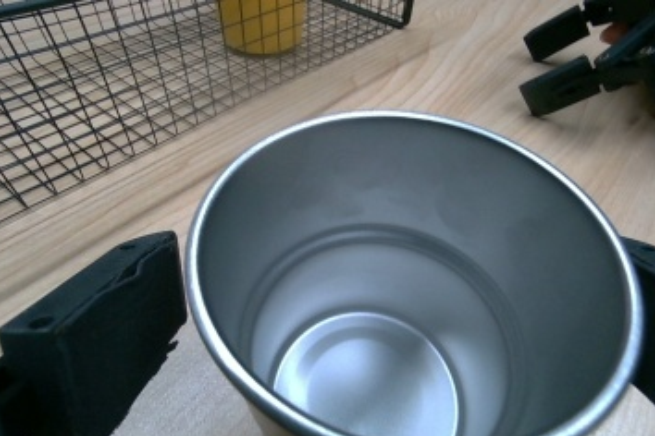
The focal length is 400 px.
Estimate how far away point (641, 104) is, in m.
0.28
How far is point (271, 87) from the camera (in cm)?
26.5
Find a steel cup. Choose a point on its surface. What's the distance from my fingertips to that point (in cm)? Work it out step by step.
Where the fingertips would meet: pixel (373, 248), depth ~ 11.4 cm
Steel cup: pixel (409, 285), depth ~ 12.6 cm
Forward = object depth - fingertip depth = 12.6 - 11.4 = 1.2 cm
Right of the fingertips ~ 1.3 cm
Down from the fingertips ~ 1.2 cm
Straight-line distance = sqrt(forward**2 + right**2 + down**2) = sqrt(1.2**2 + 1.3**2 + 1.2**2) = 2.1 cm
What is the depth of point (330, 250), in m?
0.12
